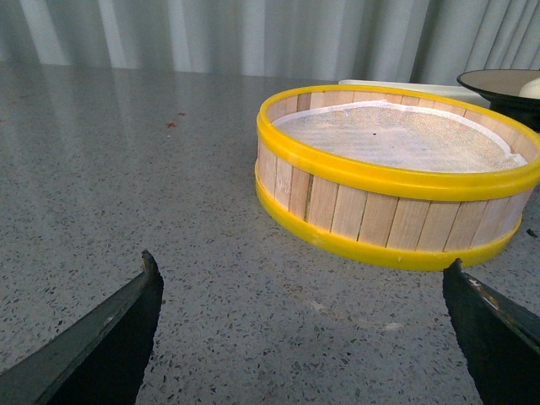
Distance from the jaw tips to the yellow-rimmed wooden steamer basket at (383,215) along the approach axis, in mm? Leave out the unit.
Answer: 93
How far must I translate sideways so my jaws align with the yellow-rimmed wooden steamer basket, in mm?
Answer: right: 59
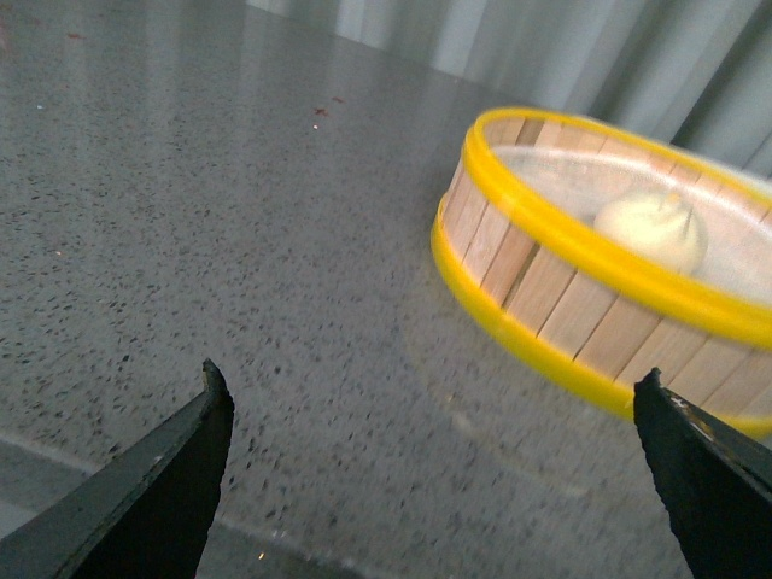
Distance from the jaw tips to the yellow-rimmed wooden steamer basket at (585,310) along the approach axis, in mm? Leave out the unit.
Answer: 86
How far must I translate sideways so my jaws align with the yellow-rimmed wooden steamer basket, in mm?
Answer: right: 72
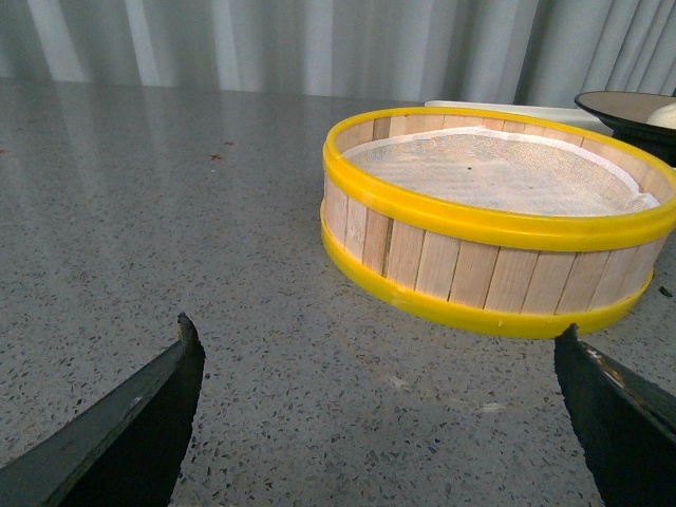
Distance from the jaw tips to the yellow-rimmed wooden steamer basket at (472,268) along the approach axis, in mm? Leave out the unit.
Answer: 95
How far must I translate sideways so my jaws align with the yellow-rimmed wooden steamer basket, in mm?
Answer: right: 56
